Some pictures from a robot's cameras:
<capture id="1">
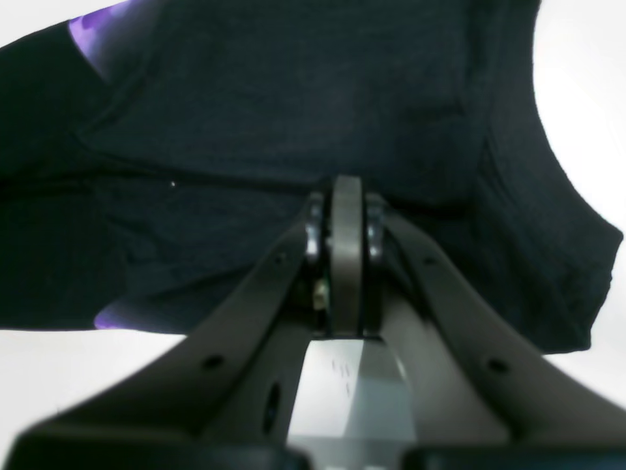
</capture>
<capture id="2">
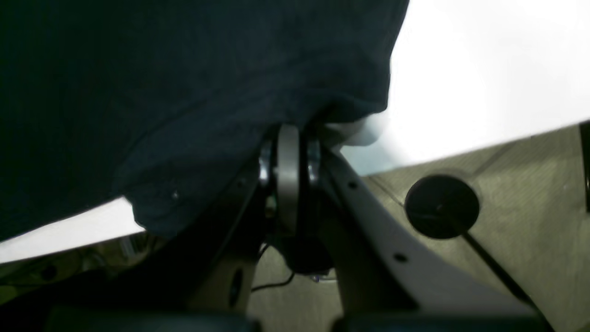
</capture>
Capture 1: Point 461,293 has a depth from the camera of 3 inches.
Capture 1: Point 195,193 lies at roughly 8 inches from the camera.
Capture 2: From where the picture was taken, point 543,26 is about 5 inches away.
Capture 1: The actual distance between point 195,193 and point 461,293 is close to 7 inches.
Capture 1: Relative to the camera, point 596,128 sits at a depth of 7 inches.
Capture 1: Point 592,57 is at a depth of 7 inches.
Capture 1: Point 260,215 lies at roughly 8 inches from the camera.
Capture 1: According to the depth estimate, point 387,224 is 4 inches from the camera.
